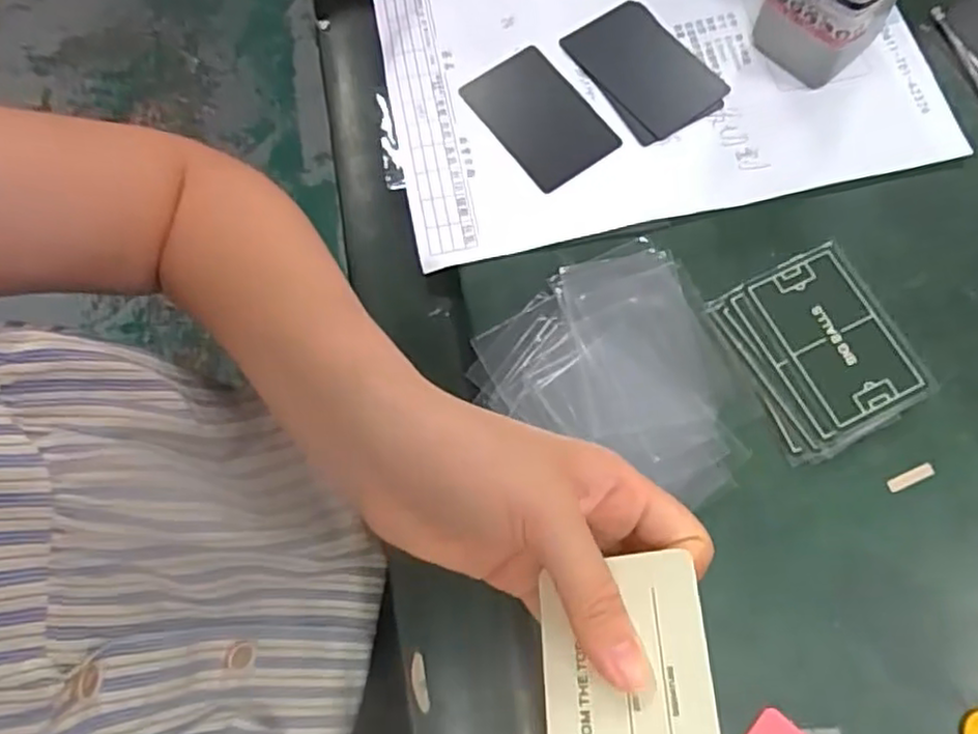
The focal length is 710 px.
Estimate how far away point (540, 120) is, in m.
0.391
